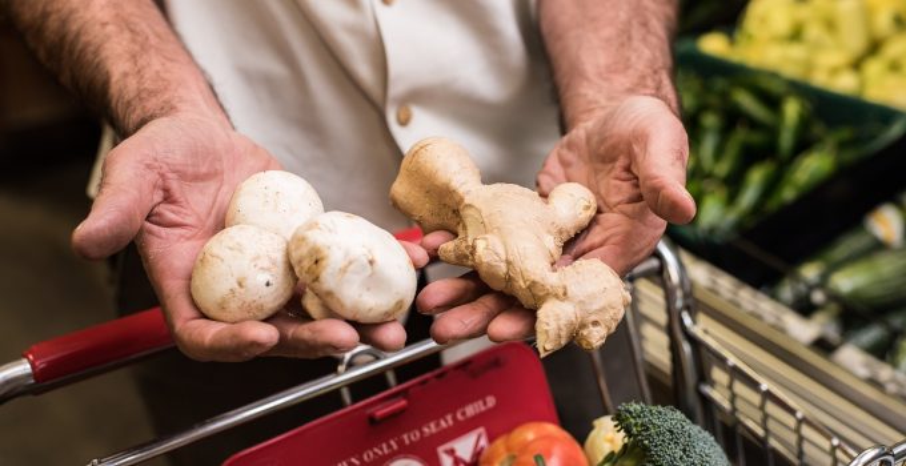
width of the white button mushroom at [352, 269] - 5.8 cm.
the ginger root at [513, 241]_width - 7.4 cm.
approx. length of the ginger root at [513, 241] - 15.6 cm.
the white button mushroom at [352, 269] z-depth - 76.1 cm.
